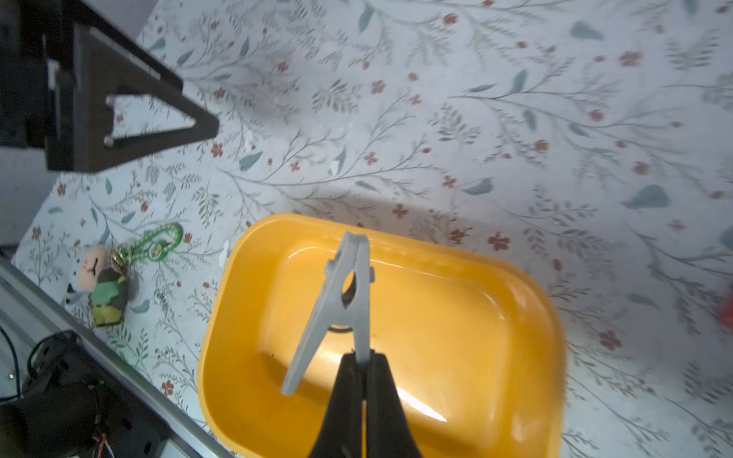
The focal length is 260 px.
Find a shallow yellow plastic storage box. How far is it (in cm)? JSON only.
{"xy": [467, 328], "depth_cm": 22.3}
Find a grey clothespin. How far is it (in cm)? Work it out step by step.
Position in the image: (342, 309)
Edges: (312, 310), (369, 331)
Size in pixels = sqrt((369 - 312)^2 + (331 - 310)^2) = 61 px
Real size: about 2.1 cm
Distance from the camera = focal length * real size / size in pixels = 260 * 2.1 / 61 = 9.0 cm
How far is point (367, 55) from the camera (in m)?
0.305
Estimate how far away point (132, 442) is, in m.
0.258
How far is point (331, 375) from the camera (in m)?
0.238
